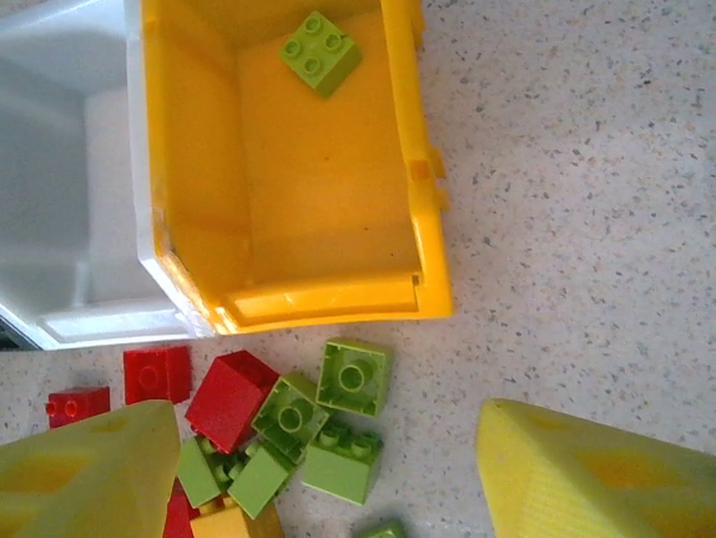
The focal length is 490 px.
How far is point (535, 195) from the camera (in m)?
0.24
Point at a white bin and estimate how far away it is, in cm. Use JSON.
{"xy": [55, 8], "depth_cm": 24.7}
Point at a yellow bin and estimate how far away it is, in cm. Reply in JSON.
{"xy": [329, 301], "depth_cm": 22.6}
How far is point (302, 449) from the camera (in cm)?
24.3
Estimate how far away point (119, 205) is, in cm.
31.8
